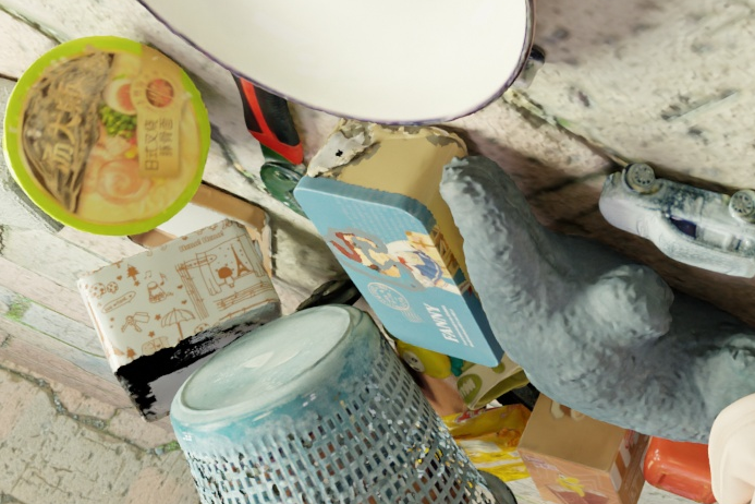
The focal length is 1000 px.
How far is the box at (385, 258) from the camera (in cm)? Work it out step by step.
Endpoints: (422, 126), (423, 349)
True size ~ 13.2 cm
Apparent size = sqrt((423 - 422)**2 + (349 - 126)**2) = 223 px
Depth = focal length * true size / apparent size = 1000 * 13.2 / 223 = 59.2 cm
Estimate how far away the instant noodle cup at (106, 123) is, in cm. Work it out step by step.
Endpoints: (3, 135), (210, 135)
True size ~ 12.6 cm
Apparent size = 210 - 3 = 207 px
Depth = focal length * true size / apparent size = 1000 * 12.6 / 207 = 60.9 cm
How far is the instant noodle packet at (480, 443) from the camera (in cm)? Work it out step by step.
Endpoints: (440, 418), (529, 418)
True size ~ 7.5 cm
Apparent size = 529 - 440 = 89 px
Depth = focal length * true size / apparent size = 1000 * 7.5 / 89 = 84.3 cm
